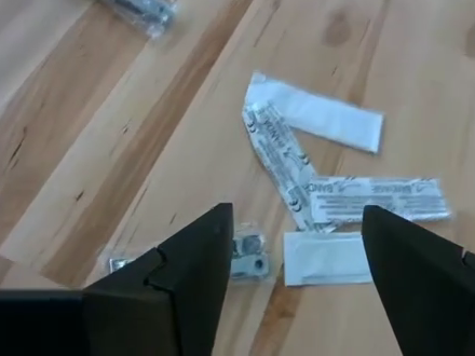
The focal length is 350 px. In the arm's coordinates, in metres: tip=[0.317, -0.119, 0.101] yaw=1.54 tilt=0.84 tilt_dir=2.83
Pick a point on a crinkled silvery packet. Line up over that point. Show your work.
Crinkled silvery packet: pixel (244, 258)
Spot straight below the gripper: (241, 268)
Gap right in the image ≈ 0.001 m
Gap up in the image ≈ 0.005 m
Image right, in the arm's axes = (cos(yaw), sin(yaw)) = (cos(1.54), sin(1.54)) = (0.031, 1.000)
Image up, in the arm's axes = (-sin(yaw), cos(yaw)) = (-1.000, 0.031)
Move = gap right · image right + gap up · image up = 0.001 · (0.031, 1.000) + 0.005 · (-1.000, 0.031) = (-0.005, 0.001) m
New position = tip + move = (0.317, -0.119) + (-0.005, 0.001) = (0.312, -0.118) m
Distance to move = √((-0.005)² + 0.001²) = 0.005 m
Lined up already (within 0.02 m)? 0.005 < 0.02, so yes
